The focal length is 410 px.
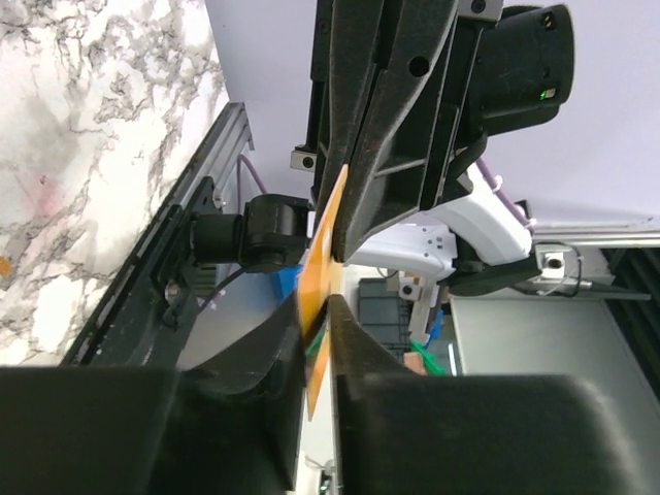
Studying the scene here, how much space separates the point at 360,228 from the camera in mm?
148

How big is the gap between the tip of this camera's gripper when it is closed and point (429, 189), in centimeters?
8.5

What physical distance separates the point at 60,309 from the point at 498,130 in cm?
34.1

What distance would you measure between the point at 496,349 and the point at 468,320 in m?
0.326

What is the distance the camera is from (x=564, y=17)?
215mm

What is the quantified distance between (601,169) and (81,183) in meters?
0.837

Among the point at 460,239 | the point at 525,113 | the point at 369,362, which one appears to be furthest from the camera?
the point at 460,239

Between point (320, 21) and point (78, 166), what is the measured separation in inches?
9.50

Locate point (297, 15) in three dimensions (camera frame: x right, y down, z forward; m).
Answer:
(-0.053, -0.354, 0.600)

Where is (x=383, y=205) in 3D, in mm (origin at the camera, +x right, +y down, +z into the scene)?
(22, -21, 179)

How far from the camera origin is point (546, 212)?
2.718ft

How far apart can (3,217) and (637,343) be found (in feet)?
13.576

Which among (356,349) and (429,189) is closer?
(356,349)

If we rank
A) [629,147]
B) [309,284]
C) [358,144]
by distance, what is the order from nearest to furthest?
[309,284] < [358,144] < [629,147]

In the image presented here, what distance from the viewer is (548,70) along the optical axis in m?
0.225

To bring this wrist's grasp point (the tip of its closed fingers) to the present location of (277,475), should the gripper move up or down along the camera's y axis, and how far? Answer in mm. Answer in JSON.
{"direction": "down", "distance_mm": 28}

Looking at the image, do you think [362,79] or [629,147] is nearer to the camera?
[362,79]

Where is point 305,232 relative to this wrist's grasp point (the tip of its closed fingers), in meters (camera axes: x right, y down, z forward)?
(-0.025, -0.042, 0.317)

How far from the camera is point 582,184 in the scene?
77.8 centimetres

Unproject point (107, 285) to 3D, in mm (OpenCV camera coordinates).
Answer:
(-196, 28, 350)

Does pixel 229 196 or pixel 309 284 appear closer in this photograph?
pixel 309 284

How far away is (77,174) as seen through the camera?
314 millimetres

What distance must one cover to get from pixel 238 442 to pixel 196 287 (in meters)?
0.481

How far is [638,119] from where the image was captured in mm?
682

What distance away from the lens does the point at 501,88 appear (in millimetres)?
234

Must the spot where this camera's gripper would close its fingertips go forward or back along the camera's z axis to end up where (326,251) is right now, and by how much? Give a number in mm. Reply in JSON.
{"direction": "back", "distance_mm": 18}

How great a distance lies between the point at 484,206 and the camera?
375 mm
